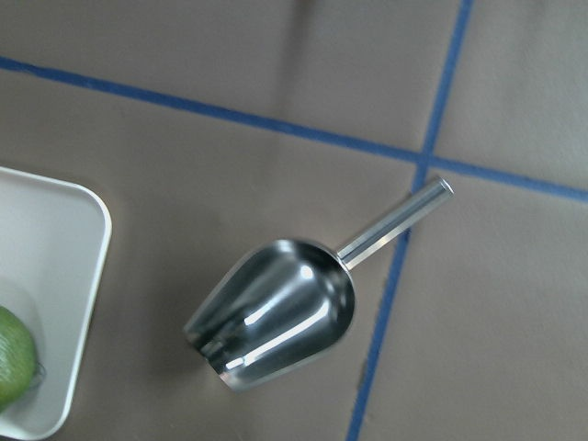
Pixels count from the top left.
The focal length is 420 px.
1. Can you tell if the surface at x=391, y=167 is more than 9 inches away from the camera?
Yes.
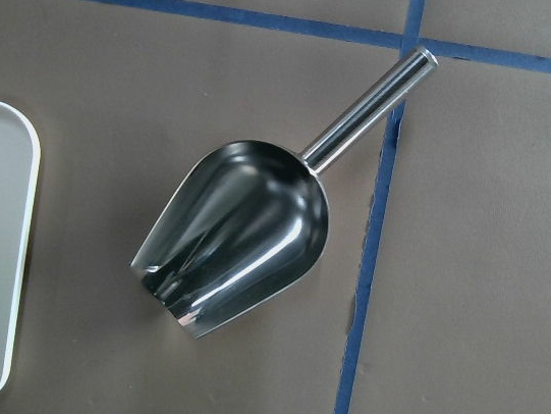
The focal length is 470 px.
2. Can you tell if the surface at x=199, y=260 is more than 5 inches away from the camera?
Yes.
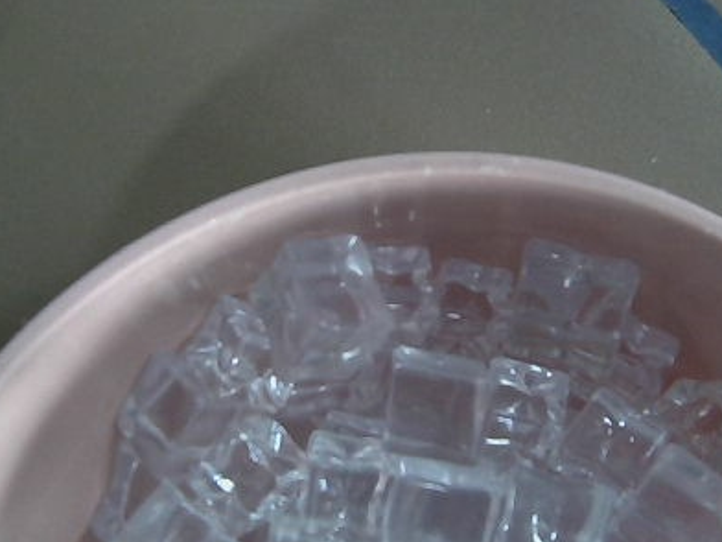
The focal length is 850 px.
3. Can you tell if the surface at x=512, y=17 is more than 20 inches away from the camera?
No.
